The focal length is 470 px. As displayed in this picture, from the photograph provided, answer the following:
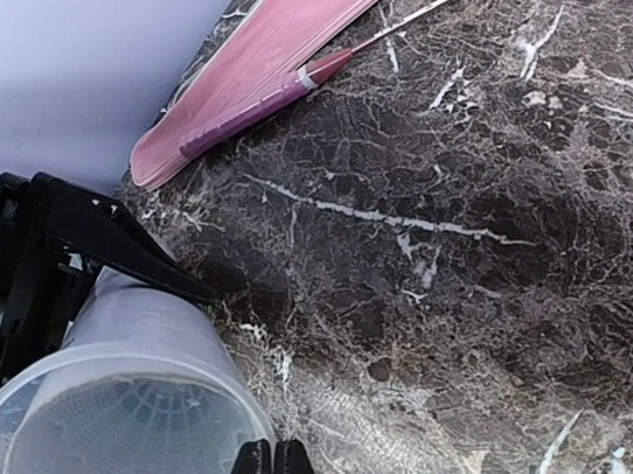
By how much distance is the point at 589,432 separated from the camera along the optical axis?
0.646 ft

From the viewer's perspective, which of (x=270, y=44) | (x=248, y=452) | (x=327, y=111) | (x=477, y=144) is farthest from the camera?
(x=270, y=44)

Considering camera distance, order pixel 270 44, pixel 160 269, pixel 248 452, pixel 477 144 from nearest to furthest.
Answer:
pixel 248 452
pixel 160 269
pixel 477 144
pixel 270 44

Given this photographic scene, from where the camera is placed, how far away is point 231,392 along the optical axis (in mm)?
101

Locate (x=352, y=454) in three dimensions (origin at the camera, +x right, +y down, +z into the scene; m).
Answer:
(0.025, 0.137, 0.275)

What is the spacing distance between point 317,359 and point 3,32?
0.564 meters

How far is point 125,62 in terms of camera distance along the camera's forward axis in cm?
59.8

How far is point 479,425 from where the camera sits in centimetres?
23.5

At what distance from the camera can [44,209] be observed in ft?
0.534

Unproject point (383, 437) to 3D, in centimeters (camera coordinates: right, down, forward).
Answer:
(4.3, 12.2, 26.7)

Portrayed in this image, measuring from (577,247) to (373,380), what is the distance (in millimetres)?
146

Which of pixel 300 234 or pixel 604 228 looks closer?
pixel 604 228

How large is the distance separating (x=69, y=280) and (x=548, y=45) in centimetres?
32.7

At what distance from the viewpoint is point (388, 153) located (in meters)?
0.340

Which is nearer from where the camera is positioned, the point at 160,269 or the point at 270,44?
the point at 160,269

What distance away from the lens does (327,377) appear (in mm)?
308

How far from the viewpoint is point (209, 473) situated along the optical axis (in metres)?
0.109

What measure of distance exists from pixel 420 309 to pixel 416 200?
0.246 ft

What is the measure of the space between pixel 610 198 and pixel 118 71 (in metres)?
0.618

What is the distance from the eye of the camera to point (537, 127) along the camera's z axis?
0.269 meters

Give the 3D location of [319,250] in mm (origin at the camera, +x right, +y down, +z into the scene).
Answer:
(2, 10, 352)

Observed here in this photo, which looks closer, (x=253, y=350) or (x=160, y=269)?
(x=160, y=269)

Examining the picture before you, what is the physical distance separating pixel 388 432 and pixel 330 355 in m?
0.070
